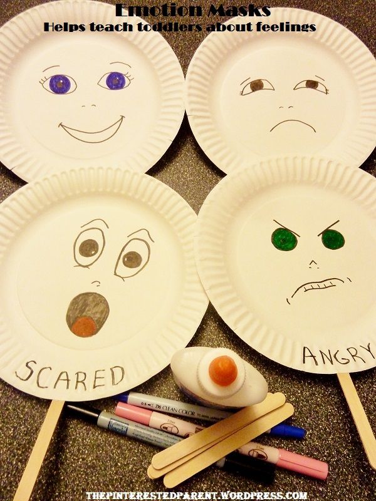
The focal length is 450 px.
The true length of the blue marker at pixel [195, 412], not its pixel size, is 139 mm.
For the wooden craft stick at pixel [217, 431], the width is 11 mm.
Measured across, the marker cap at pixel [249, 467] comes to 14 mm.
